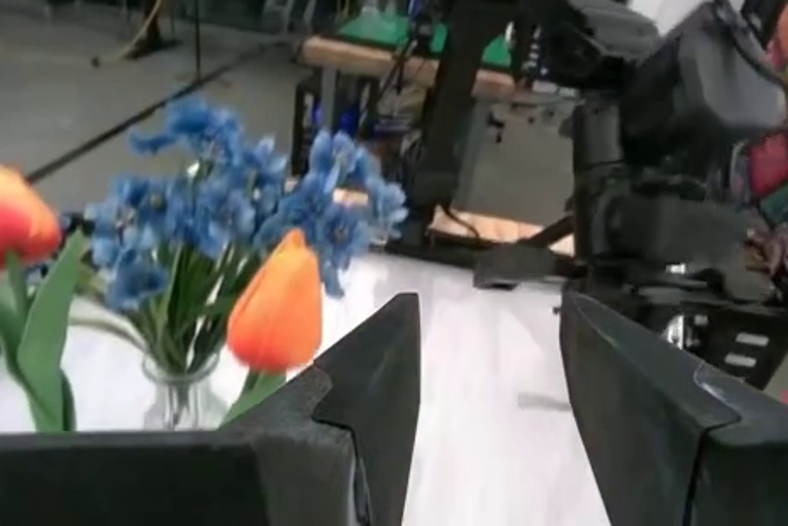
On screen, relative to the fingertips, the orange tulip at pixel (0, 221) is higher.
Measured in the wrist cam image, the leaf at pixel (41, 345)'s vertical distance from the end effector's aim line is 6.5 cm down.
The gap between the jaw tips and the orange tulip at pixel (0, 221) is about 19.9 cm.
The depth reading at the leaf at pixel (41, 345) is 21.9 cm.
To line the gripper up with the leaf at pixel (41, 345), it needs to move 17.1 cm to the left.
